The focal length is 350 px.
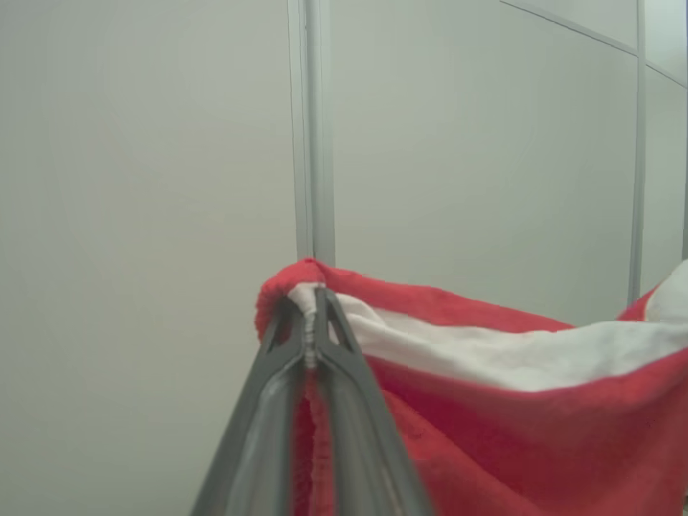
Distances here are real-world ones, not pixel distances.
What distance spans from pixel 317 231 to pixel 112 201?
0.30 m

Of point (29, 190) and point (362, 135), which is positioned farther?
point (362, 135)

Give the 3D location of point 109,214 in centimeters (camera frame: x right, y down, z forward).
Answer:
(-29.7, -5.6, 42.5)

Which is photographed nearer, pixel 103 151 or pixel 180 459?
pixel 103 151

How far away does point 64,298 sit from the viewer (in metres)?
0.40

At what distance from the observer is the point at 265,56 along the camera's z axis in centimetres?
51.6

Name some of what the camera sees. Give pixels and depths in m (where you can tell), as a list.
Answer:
- vertical metal post [316,129]: 0.568 m
- garment [503,401]

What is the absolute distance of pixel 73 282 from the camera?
1.336 ft

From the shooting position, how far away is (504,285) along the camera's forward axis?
2.729 feet

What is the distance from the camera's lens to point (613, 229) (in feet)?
3.36

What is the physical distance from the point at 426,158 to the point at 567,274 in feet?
1.71

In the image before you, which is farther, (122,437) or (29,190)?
(122,437)

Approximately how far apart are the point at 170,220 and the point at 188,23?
25.9cm

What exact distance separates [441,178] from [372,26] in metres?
0.29

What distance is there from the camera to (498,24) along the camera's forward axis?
0.73m

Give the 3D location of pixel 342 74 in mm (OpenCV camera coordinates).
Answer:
(-2, -296, 582)

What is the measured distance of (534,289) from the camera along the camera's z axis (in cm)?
88.5

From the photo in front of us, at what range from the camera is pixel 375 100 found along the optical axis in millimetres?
616
